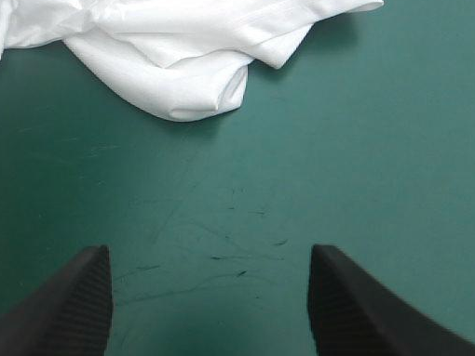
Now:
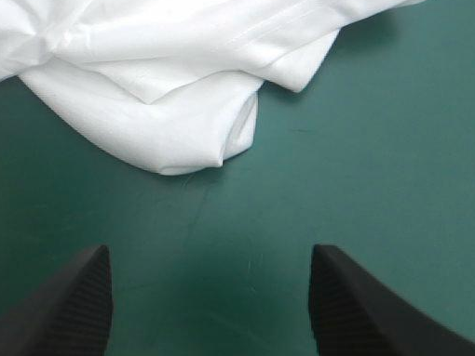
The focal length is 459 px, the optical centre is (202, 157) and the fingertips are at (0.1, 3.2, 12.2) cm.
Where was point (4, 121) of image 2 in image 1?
[49, 72]
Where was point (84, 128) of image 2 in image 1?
[111, 82]
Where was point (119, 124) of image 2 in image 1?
[140, 79]
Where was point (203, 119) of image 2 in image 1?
[205, 78]
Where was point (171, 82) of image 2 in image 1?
[183, 53]
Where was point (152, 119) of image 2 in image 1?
[165, 76]
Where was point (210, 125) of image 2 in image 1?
[210, 81]
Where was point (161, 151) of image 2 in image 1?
[172, 97]
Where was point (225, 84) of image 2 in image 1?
[223, 57]
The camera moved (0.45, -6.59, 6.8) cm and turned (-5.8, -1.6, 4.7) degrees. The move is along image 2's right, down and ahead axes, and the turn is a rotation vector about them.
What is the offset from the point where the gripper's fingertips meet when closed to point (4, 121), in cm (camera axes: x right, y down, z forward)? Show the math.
In image 1: (49, 72)
Lens distortion: small
Corrected for the turn = (49, 72) rotated by (5.8, 1.6, -4.7) degrees = (51, 37)
Shift in y = 37 − 121 = -84 px
Pixels from centre = 37 − 157 = -120 px
Depth = (focal length × move down − pixels from centre × move ahead) ÷ shift = (459 × (-6.59) − (-120) × 6.8) ÷ (-84) = (-3024.81 − (-816)) ÷ (-84) = -2208.81 ÷ (-84) = 26.3 cm
Right of the camera = (x − centre x) × depth ÷ focal length = (4 − 202) × 26.3 ÷ 459 = -11.3 cm
Down from the camera = (y − centre y) × depth ÷ focal length = (121 − 157) × 26.3 ÷ 459 = -2.1 cm
Offset = (right, down, depth) − fingertips = (-11.3, -2.1, 26.3) − (0.1, 3.2, 12.2) = (-11.4, -5.3, 14.1) cm
Between the fingers? no
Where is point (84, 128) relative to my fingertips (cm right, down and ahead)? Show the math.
In image 1: (111, 82)
Lens distortion: small
Corrected for the turn = (111, 82) rotated by (5.8, 1.6, -4.7) degrees = (115, 41)
Shift in y = 41 − 128 = -87 px
Pixels from centre = 41 − 157 = -116 px
Depth = (focal length × move down − pixels from centre × move ahead) ÷ shift = (459 × (-6.59) − (-116) × 6.8) ÷ (-87) = (-3024.81 − (-788.8)) ÷ (-87) = -2236.01 ÷ (-87) = 25.7 cm
Right of the camera = (x − centre x) × depth ÷ focal length = (84 − 202) × 25.7 ÷ 459 = -6.6 cm
Down from the camera = (y − centre y) × depth ÷ focal length = (128 − 157) × 25.7 ÷ 459 = -1.6 cm
Offset = (right, down, depth) − fingertips = (-6.6, -1.6, 25.7) − (0.1, 3.2, 12.2) = (-6.7, -4.8, 13.5) cm
Between the fingers? no
